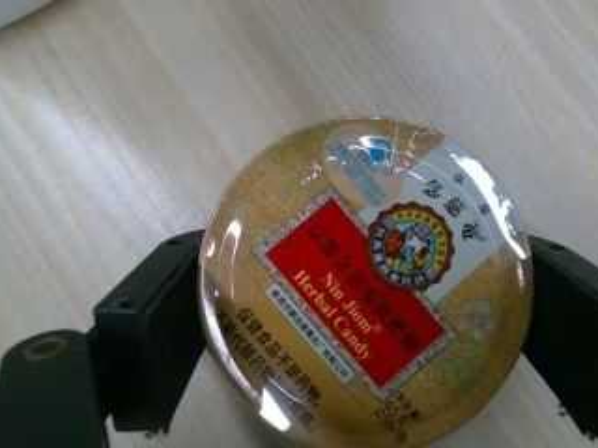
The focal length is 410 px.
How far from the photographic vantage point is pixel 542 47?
0.354 ft

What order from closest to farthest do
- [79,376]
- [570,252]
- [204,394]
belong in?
[79,376] → [570,252] → [204,394]

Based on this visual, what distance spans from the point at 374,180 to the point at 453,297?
0.094 ft

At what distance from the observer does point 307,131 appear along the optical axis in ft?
0.270

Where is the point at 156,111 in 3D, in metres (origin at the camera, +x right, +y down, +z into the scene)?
(-0.038, -0.030, 0.109)

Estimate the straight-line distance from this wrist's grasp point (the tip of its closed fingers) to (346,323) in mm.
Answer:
33

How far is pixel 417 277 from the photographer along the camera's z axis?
0.081 metres

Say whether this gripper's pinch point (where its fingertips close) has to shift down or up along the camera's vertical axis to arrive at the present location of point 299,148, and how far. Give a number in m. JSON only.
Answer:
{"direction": "up", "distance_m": 0.024}

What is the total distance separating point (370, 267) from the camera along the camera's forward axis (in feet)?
0.266

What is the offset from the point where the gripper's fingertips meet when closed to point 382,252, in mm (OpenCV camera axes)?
(3, -3, -31)

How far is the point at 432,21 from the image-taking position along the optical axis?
0.356 ft

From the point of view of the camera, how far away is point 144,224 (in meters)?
0.108

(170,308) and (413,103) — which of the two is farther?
(413,103)

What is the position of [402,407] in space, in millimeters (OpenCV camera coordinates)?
(21, 37, 80)

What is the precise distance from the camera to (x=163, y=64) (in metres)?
0.109

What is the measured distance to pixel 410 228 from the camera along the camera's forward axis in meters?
0.081

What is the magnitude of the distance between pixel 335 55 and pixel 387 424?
0.091 meters

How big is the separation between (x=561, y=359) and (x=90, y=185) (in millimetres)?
116

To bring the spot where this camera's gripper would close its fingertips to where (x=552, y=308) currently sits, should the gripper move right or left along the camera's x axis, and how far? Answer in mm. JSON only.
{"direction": "right", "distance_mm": 36}

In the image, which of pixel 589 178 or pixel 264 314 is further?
pixel 589 178

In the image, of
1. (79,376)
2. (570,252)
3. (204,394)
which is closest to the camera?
(79,376)

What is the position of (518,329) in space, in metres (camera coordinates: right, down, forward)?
(0.045, 0.022, 0.081)

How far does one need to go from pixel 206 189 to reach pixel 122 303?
1.84 inches

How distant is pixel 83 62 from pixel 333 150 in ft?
0.246

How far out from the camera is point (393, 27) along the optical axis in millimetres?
108

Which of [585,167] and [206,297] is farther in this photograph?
[585,167]

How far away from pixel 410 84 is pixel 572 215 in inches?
2.26
